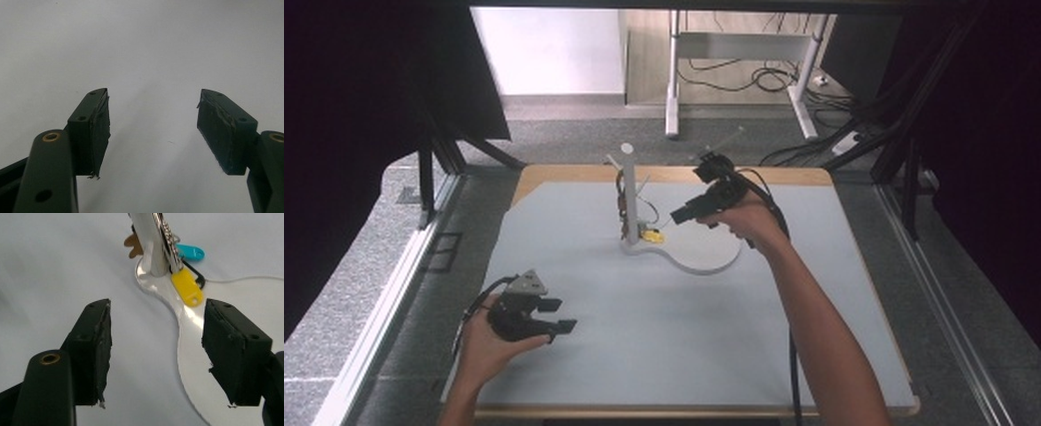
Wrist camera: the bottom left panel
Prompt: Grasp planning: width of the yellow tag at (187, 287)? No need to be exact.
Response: 1 inch.

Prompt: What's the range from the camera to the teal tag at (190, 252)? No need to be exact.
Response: 11 inches.

